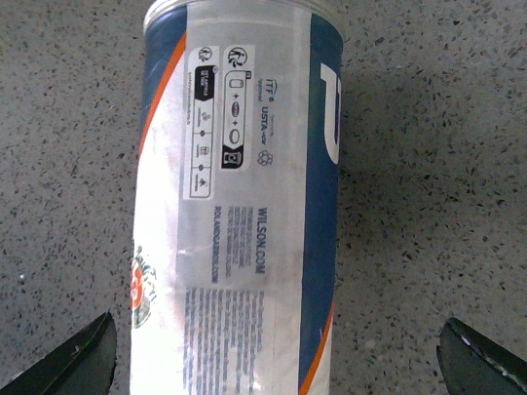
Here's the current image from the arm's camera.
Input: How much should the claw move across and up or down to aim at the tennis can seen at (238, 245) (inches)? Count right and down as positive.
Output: [-0.3, -0.7]
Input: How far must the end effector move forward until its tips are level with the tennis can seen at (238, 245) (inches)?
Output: 0.5
